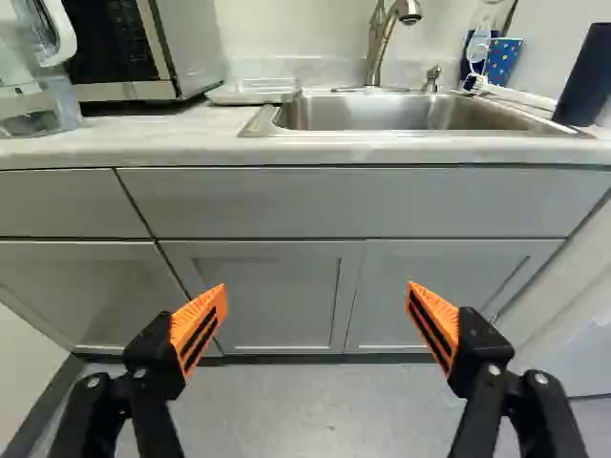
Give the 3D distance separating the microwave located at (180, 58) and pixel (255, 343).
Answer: 80.5 cm
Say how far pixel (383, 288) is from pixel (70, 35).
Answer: 76.8 cm
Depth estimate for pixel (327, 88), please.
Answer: 79.8 cm
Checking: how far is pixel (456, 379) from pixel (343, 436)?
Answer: 76.7 cm
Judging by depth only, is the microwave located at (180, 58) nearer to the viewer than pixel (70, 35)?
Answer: no
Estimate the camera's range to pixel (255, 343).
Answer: 76.6 cm
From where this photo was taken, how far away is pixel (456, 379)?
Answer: 11.6 cm
